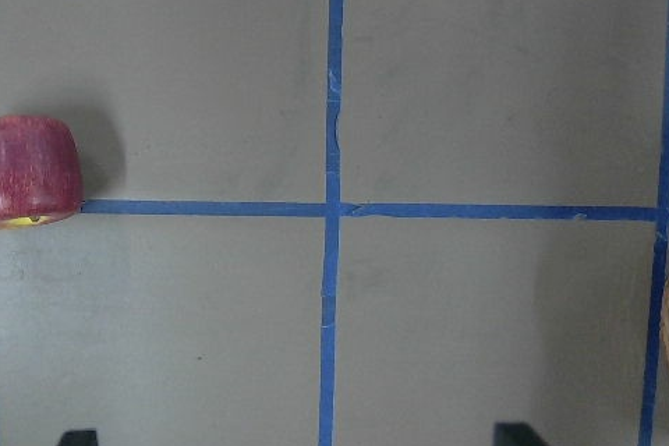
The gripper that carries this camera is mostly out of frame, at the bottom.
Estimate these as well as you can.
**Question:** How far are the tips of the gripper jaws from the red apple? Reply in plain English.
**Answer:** The distance separating the red apple from the fingertips is 0.299 m.

